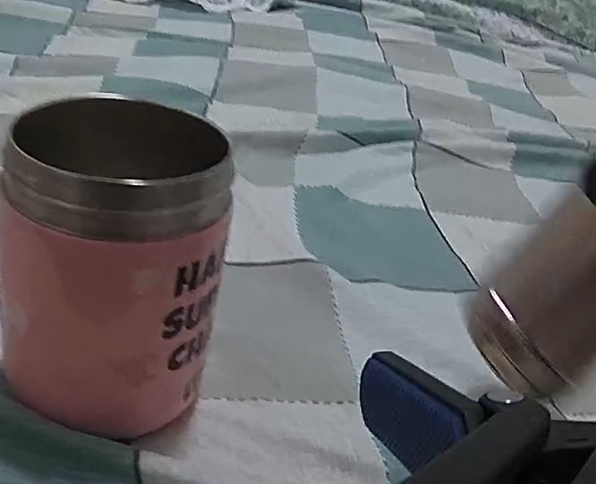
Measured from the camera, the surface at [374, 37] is 91 cm away.
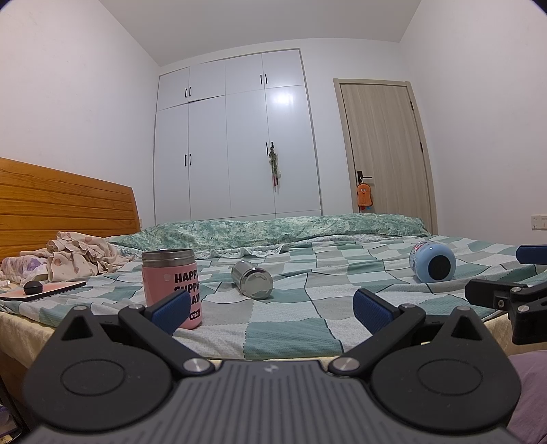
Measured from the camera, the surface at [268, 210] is 246 cm away.
